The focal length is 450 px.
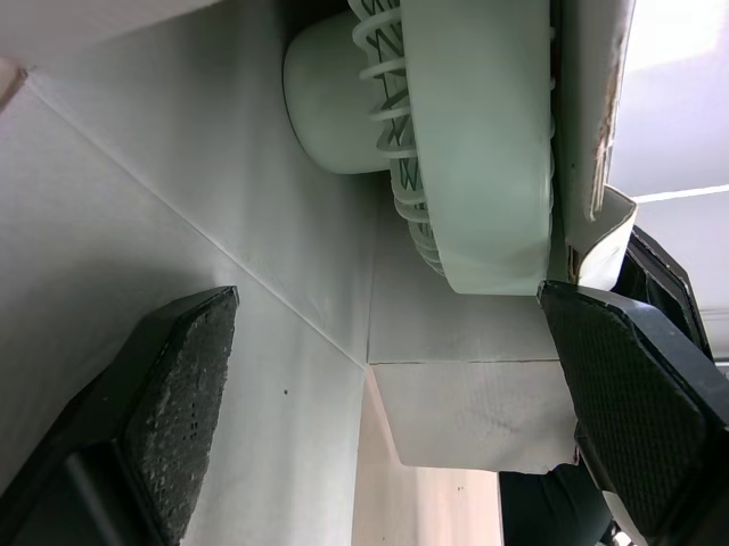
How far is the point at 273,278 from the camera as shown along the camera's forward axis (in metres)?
0.131

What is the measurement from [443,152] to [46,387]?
75 millimetres

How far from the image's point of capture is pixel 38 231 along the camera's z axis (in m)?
0.069

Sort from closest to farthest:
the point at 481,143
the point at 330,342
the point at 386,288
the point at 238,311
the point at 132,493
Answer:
1. the point at 132,493
2. the point at 481,143
3. the point at 238,311
4. the point at 330,342
5. the point at 386,288

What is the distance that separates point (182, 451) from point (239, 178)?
0.237ft

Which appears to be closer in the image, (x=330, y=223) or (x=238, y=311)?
(x=238, y=311)

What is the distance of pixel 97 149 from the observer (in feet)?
0.261

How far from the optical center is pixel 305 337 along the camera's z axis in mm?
147

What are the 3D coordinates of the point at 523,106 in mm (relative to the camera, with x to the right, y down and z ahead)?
(27, -28, 73)

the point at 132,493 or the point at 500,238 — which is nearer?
the point at 132,493

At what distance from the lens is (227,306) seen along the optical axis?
9.7cm

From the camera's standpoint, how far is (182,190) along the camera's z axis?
0.099 m

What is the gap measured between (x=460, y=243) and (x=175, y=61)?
75 mm

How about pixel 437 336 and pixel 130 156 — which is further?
pixel 437 336

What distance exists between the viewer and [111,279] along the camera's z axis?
0.079 metres

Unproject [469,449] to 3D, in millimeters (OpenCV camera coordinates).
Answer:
(48, 80, 201)

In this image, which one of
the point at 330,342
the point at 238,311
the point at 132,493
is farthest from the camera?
the point at 330,342

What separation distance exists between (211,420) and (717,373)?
0.083 metres

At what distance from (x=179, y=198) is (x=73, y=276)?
0.101 ft

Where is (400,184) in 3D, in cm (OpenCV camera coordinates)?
(0.8, -1.9, 9.6)

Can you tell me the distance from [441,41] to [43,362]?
79mm

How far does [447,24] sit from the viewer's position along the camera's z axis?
0.069 meters

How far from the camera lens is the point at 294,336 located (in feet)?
0.460
